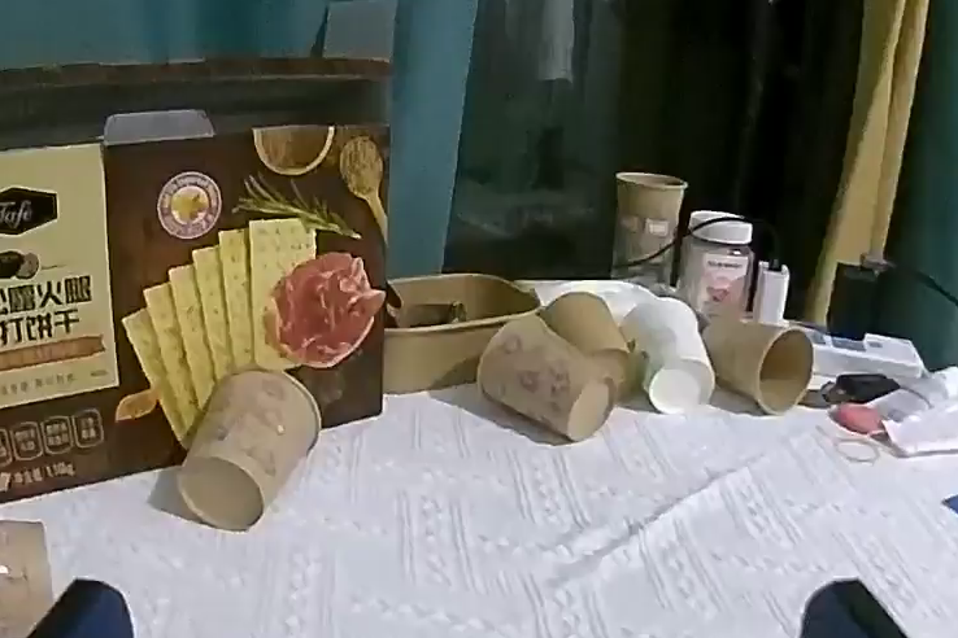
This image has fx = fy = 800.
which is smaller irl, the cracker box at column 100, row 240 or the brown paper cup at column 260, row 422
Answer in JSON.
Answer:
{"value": "brown paper cup"}
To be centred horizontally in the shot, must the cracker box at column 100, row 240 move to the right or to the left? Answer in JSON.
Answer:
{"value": "right"}
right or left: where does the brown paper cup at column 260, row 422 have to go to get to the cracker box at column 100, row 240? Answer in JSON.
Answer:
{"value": "left"}
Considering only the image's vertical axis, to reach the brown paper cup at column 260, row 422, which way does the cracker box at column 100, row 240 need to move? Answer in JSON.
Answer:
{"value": "down"}
